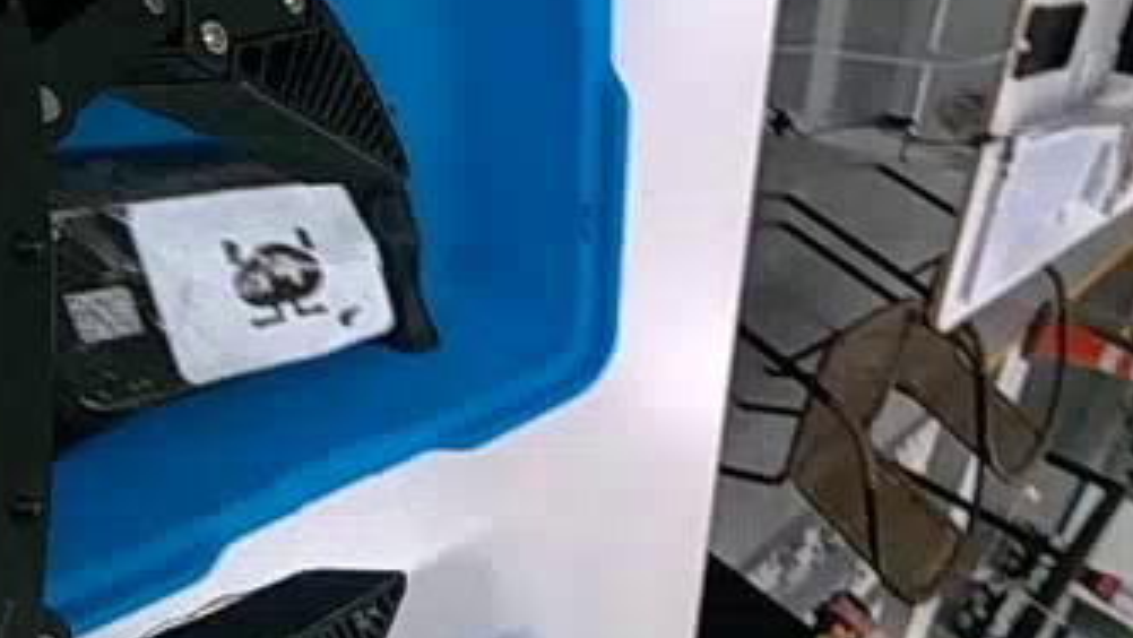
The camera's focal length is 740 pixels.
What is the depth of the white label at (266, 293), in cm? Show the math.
Real span ~ 5.3 cm
Edges: (242, 192), (283, 361)
Span in pixels = sqrt((283 - 242)**2 + (361 - 192)**2) = 174 px
Depth = focal length * real span / span in pixels = 740 * 5.3 / 174 = 22.5 cm
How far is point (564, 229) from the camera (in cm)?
28.0
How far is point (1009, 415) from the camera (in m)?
1.987
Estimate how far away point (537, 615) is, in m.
0.488
